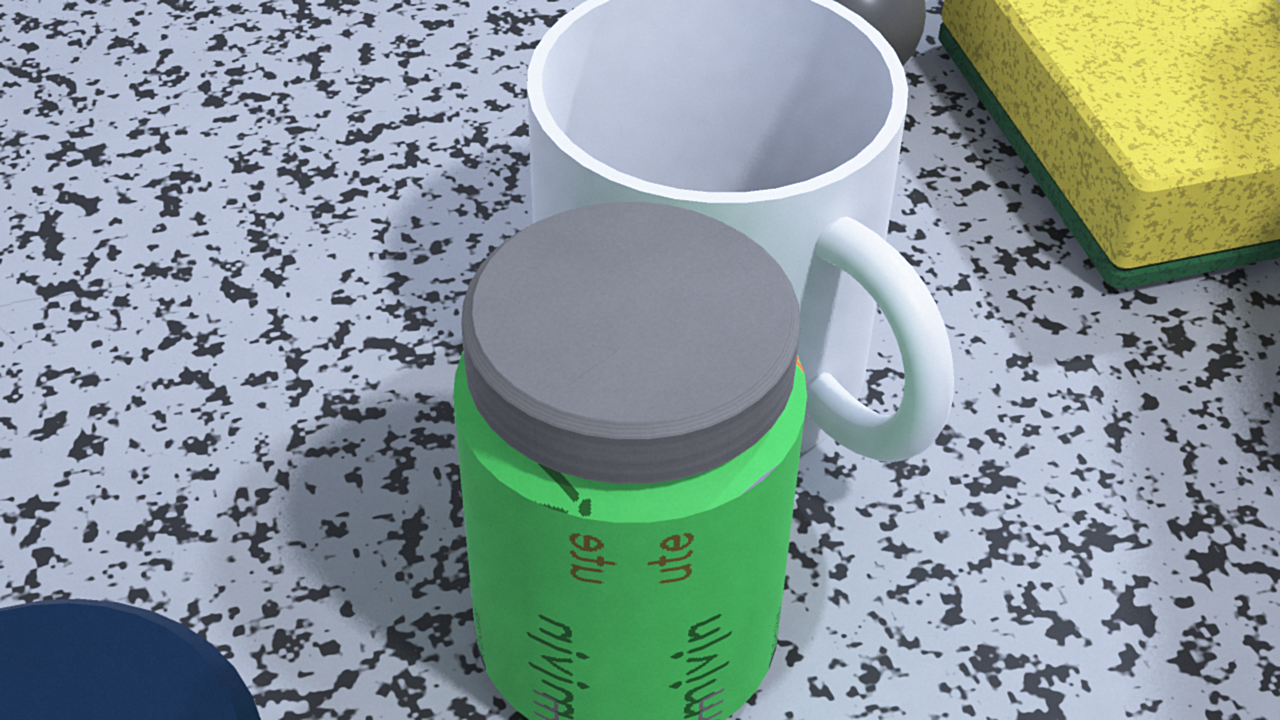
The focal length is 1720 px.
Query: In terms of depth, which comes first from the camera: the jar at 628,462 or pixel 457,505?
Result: The jar at 628,462.
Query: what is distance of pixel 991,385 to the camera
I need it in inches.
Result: About 16.3 inches.
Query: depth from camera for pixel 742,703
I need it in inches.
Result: About 13.5 inches.
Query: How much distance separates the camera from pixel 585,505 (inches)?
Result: About 11.3 inches.
